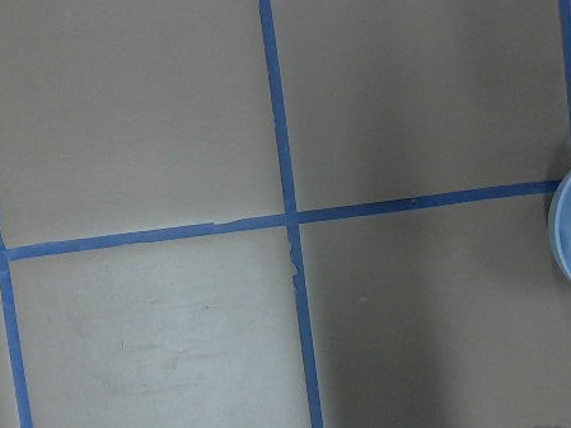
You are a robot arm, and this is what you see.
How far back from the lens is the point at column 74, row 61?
approximately 484 mm
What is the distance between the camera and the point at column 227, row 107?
approximately 483 mm
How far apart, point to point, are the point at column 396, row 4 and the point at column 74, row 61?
approximately 263 mm
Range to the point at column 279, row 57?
approximately 482 mm
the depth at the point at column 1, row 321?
approximately 488 mm
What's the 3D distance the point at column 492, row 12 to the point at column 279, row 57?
approximately 177 mm
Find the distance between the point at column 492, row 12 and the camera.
approximately 480 mm
